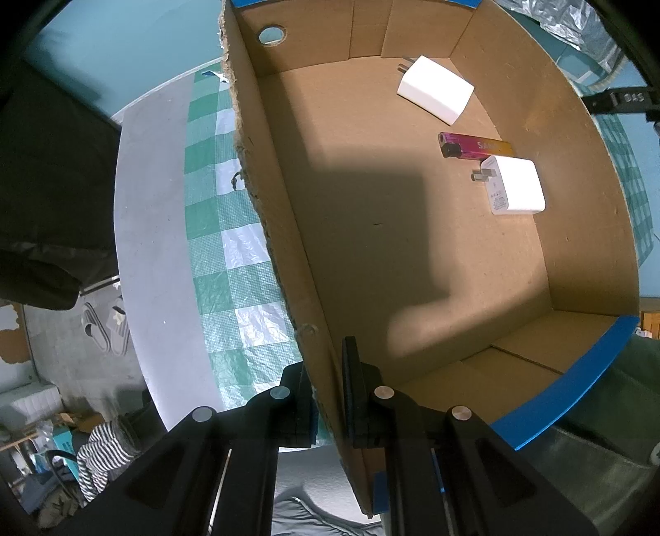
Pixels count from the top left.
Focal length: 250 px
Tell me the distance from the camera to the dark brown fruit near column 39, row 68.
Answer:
Not found.
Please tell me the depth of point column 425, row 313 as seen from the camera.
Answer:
17.8 centimeters.
